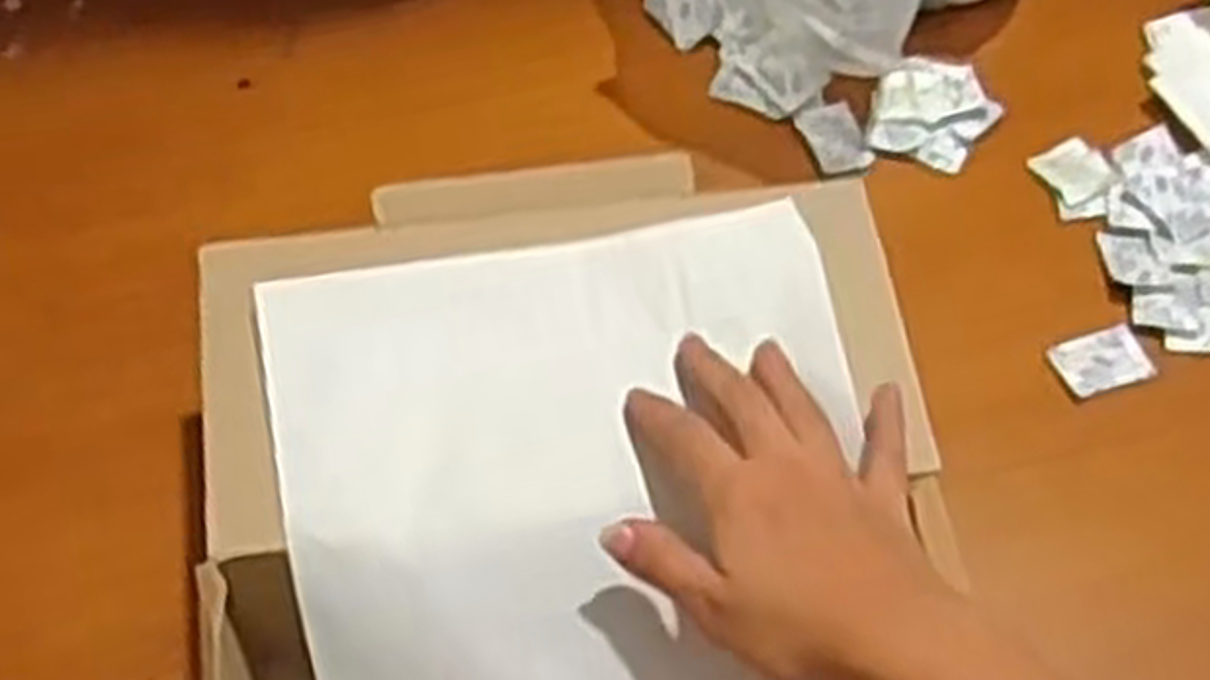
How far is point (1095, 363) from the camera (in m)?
0.703
